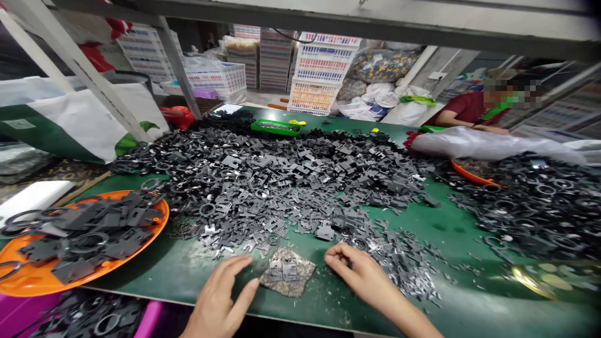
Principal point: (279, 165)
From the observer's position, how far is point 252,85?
4.13m

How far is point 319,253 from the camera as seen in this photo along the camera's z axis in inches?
12.93

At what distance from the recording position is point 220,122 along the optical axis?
0.72 m

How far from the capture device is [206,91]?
210.8 centimetres

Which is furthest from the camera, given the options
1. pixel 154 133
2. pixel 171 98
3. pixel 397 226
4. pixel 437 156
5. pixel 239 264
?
pixel 171 98

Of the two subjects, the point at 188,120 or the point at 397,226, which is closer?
the point at 397,226

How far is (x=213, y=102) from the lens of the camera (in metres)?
1.07

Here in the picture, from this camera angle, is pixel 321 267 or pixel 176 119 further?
pixel 176 119

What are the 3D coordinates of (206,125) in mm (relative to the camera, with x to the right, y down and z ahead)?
(-339, -246, 690)

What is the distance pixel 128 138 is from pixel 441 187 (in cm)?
113.5

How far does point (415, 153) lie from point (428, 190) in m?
0.28

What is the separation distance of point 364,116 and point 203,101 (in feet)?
6.82

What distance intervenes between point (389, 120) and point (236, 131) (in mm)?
2198

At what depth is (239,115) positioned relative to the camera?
906 mm

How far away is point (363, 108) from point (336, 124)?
1530mm

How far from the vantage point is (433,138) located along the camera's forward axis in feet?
2.07

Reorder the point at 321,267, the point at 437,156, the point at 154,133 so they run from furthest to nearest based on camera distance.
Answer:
the point at 437,156, the point at 154,133, the point at 321,267

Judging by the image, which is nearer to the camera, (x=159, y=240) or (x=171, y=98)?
(x=159, y=240)

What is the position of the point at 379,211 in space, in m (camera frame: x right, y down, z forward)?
(0.292, 0.182, 0.437)

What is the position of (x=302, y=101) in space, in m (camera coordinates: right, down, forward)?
(0.294, -1.116, 1.956)

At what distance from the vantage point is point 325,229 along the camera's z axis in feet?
1.15

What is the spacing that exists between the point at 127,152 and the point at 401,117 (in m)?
2.55

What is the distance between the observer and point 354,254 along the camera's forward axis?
0.831 feet
